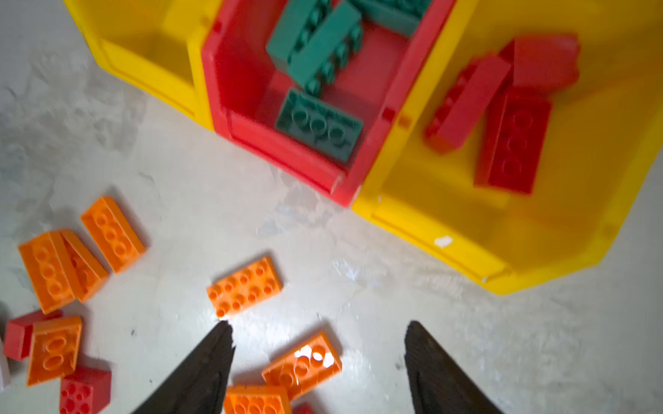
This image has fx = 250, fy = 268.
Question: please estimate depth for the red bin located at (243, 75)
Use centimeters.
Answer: 18

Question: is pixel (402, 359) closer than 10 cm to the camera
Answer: no

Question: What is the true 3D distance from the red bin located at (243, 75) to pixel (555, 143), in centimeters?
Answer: 23

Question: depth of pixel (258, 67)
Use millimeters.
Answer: 188

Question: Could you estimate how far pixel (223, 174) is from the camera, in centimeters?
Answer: 23

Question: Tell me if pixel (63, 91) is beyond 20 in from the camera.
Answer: no

